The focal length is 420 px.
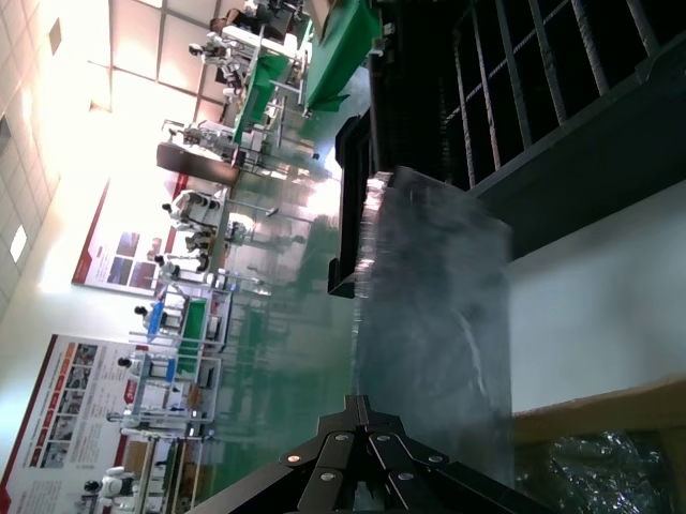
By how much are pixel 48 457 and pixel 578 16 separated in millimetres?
8300

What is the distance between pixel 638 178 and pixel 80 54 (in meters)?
8.97

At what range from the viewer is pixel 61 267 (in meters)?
7.21

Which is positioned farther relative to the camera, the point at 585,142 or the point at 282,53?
the point at 282,53

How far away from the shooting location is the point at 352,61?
5.519ft

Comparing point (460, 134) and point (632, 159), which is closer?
point (632, 159)

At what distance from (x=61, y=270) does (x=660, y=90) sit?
8552mm

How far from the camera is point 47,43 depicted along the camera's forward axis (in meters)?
6.13

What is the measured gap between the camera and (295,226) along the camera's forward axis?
457.1 centimetres

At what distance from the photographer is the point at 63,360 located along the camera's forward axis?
268.19 inches

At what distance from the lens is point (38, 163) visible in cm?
662.6

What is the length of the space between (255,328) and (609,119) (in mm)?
5180

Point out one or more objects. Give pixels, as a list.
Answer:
- bag (440, 321)

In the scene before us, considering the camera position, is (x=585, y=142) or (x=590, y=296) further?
(x=590, y=296)

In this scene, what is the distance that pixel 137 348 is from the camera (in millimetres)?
7190

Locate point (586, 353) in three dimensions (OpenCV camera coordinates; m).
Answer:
(0.254, 0.102, 0.429)

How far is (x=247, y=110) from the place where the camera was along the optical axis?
5.85 meters

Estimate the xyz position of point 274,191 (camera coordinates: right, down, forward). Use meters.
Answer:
(-0.916, -0.898, 5.915)
